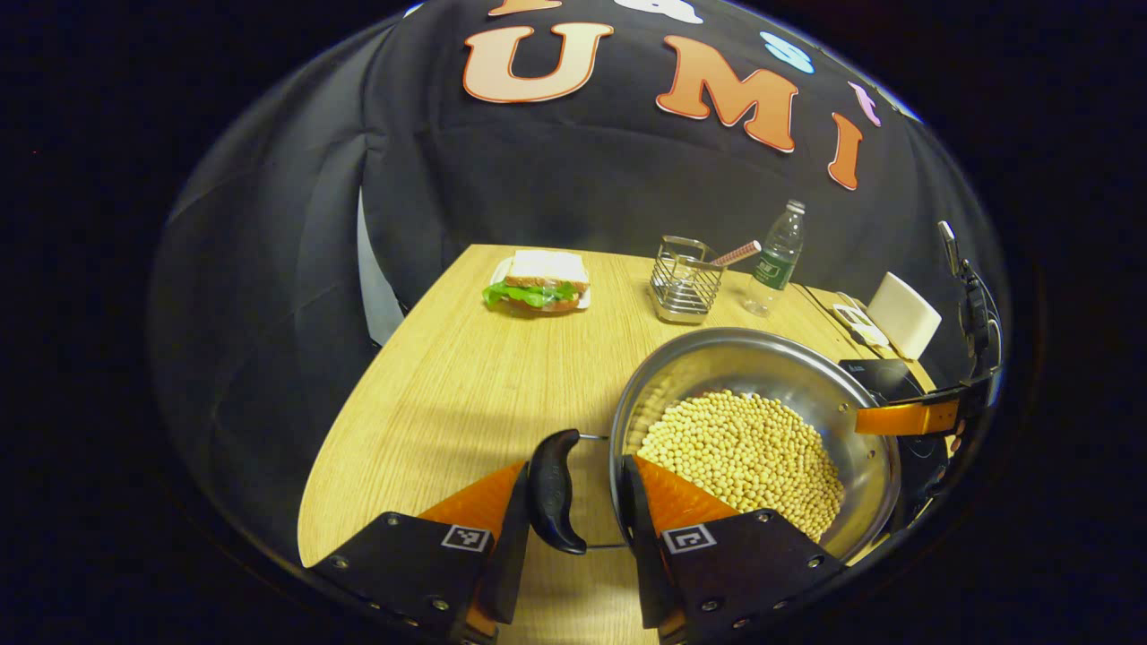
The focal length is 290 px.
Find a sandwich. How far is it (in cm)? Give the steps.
Position in the image: (543, 285)
Edge pixels: (505, 277), (589, 284)
Size in the image = √((589 − 505)² + (284 − 277)²) = 84 px
Real size ≈ 10.6 cm
Depth = focal length × real size ÷ size in the image = 290 × 10.6 ÷ 84 = 36.6 cm
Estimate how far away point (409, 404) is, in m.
0.22
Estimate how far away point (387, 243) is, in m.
0.54
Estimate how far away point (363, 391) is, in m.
0.22
